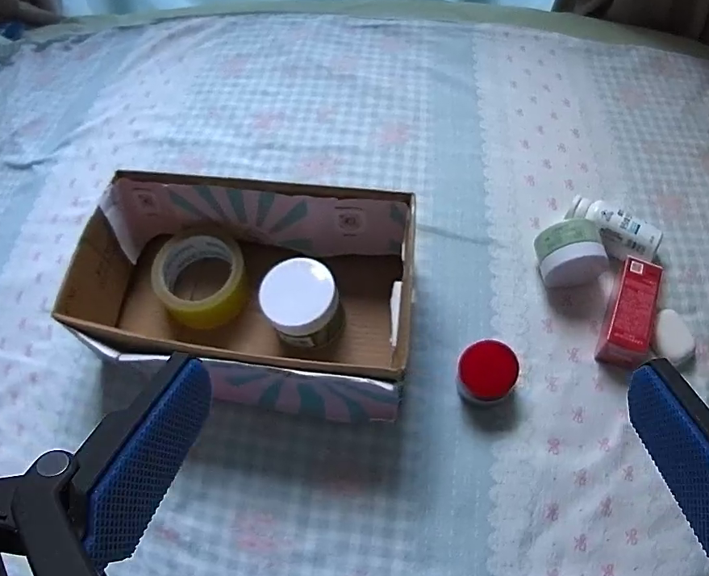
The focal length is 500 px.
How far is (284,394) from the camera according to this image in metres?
0.396

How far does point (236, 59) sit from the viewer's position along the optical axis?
692mm

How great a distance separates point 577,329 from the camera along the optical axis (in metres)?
0.446

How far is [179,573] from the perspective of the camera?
13.98 inches

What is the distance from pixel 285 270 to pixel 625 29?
72.6cm

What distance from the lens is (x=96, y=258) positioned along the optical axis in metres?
0.440

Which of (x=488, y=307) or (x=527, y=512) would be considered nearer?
(x=527, y=512)

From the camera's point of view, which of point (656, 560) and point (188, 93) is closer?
point (656, 560)

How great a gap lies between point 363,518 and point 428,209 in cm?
32.2

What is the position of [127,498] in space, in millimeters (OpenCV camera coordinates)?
(-43, 40, 80)

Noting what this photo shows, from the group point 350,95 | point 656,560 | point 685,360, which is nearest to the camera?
point 656,560

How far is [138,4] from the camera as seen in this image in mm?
1031

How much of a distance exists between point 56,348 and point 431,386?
39.5 cm

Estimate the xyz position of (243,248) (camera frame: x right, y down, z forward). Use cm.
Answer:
(-11.7, -4.0, 51.2)

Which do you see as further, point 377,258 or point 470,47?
point 470,47

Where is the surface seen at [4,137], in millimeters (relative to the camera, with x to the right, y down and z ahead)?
(-610, -224, 664)

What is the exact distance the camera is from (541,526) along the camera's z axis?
1.179ft

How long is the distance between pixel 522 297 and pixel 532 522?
8.63 inches

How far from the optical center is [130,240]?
0.488m

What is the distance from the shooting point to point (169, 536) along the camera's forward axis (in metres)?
0.373

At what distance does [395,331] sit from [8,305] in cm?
47.6

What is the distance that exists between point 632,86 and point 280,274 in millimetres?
571

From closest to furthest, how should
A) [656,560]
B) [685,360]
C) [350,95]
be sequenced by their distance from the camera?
[656,560], [685,360], [350,95]
